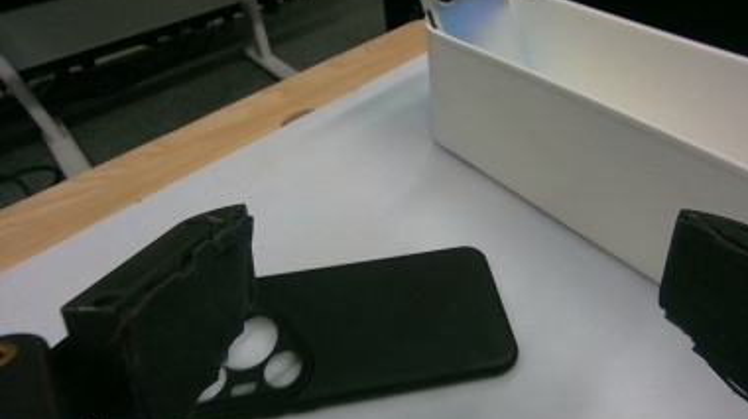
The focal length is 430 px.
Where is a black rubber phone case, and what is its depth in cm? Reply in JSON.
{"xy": [392, 323], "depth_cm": 21.8}
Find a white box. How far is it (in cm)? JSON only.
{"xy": [632, 124], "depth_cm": 19.6}
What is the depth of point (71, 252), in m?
0.266
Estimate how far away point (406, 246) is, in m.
0.265
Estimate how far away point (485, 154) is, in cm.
29.0
